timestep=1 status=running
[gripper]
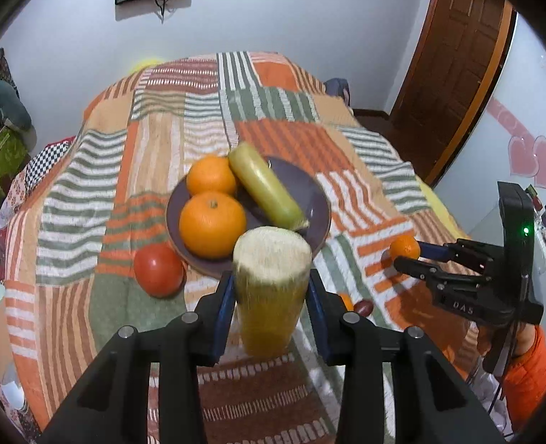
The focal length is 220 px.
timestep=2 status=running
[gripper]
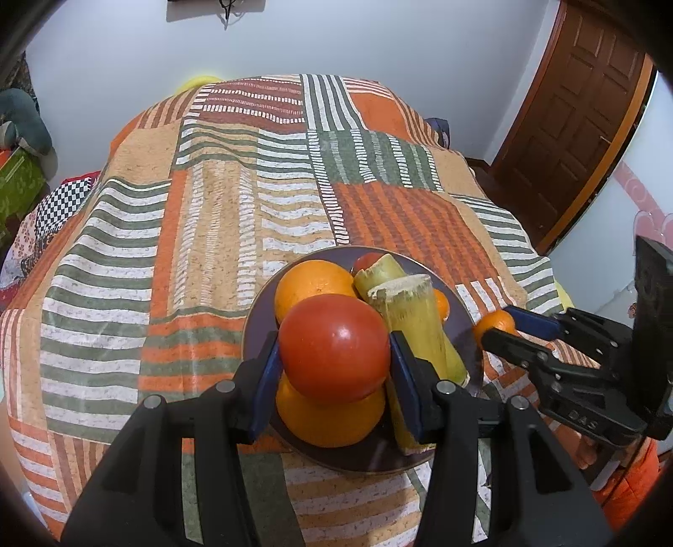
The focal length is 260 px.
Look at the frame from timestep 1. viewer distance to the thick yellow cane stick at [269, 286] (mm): 92
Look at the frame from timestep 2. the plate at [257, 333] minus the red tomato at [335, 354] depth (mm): 89
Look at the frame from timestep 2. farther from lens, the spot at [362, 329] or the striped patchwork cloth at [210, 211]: striped patchwork cloth at [210, 211]
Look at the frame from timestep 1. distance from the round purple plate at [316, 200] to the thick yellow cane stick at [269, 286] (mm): 195
